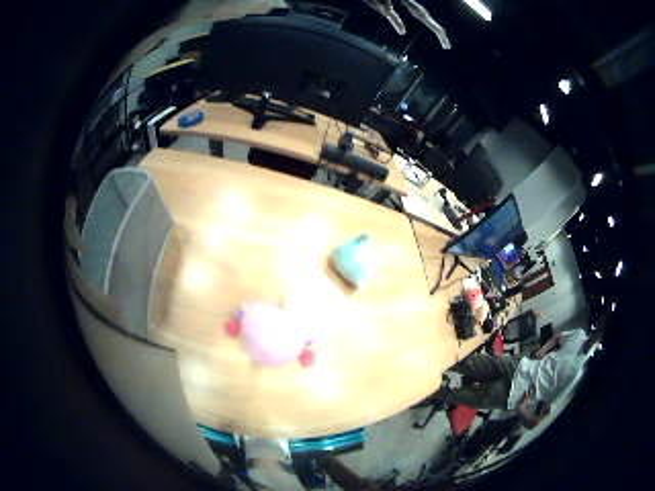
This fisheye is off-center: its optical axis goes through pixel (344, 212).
Answer this for the image: the spot at 330,172 closer to the camera than the spot at 273,232?
A. Yes
B. No
B
How far from the spot at 279,99 is the spot at 297,160?
A. 41 centimetres
B. 19 centimetres
C. 28 centimetres
A
Depth of the spot at 240,134 from the viewer?
A. 96 centimetres
B. 45 centimetres
C. 10 centimetres
D. 21 centimetres
B
How far into the scene is the spot at 279,99, counting from the camera?
A. 34 centimetres
B. 70 centimetres
C. 101 centimetres
D. 49 centimetres
D
Estimate depth: the spot at 277,199.
A. 92 centimetres
B. 45 centimetres
B
Which is farther from the spot the photo was taken from, the spot at 346,224 or the spot at 297,160?
A. the spot at 297,160
B. the spot at 346,224
A
The spot at 273,232 and the spot at 277,199: distance?
A. 4 centimetres
B. 20 centimetres
C. 7 centimetres
D. 12 centimetres
D
